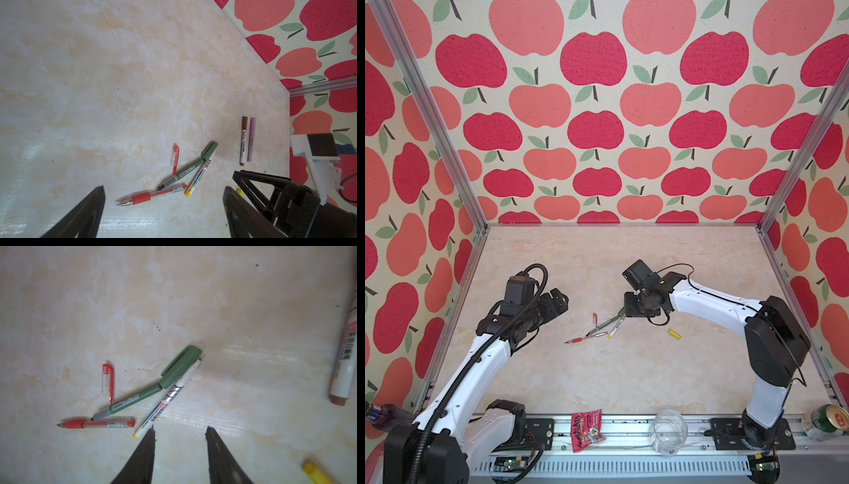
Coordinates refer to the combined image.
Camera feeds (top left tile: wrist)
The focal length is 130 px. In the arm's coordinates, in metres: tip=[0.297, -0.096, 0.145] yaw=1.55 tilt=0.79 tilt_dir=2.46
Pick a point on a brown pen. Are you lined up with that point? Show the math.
Brown pen: pixel (243, 142)
Where the gripper would land, going straight down: (115, 161)
Offset right in the image ~ 0.367 m
Offset up in the image ~ 0.019 m
Image right, in the arm's axes = (cos(yaw), sin(yaw)) = (cos(1.55), sin(1.55)) = (0.021, 1.000)
Image up, in the arm's axes = (-sin(yaw), cos(yaw)) = (-1.000, 0.021)
Move = offset right * image right + offset up * image up = 0.367 * (0.021, 1.000) + 0.019 * (-1.000, 0.021) = (-0.011, 0.367) m
Target = tip + move = (0.297, -0.096) + (-0.011, 0.367) = (0.286, 0.271) m
Length of the move = sqrt((-0.011)**2 + 0.367**2) = 0.367 m
Lined up (within 0.02 m)? 0.367 >= 0.02, so no
